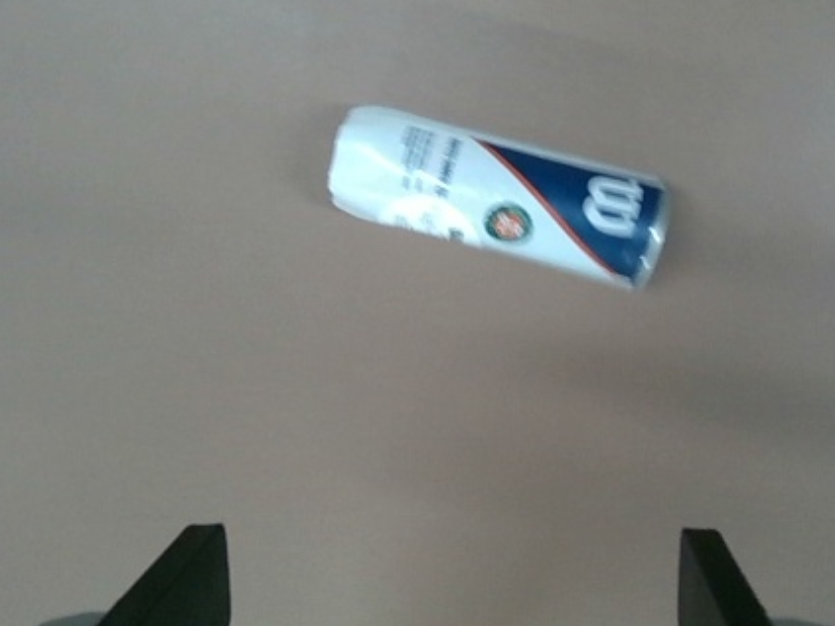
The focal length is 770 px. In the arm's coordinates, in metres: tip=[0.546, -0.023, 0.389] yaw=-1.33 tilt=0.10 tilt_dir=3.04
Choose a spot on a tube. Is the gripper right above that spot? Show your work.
Tube: at (500, 194)
Going straight down, the gripper lands at: (505, 270)
Offset right in the picture ≈ 0.000 m
Offset up in the picture ≈ 0.060 m
Picture right, in the arm's axes = (cos(yaw), sin(yaw)) = (cos(-1.33), sin(-1.33)) = (0.238, -0.971)
Picture up, in the arm's axes = (-sin(yaw), cos(yaw)) = (0.971, 0.238)
Move = offset right × picture right + offset up × picture up = 0.000 × (0.238, -0.971) + 0.060 × (0.971, 0.238) = (0.058, 0.014) m
New position = tip + move = (0.546, -0.023) + (0.058, 0.014) = (0.604, -0.009) m
Length of the move = √(0.058² + 0.014²) = 0.060 m
Lined up (within 0.02 m)? 0.060 ≥ 0.02, so no
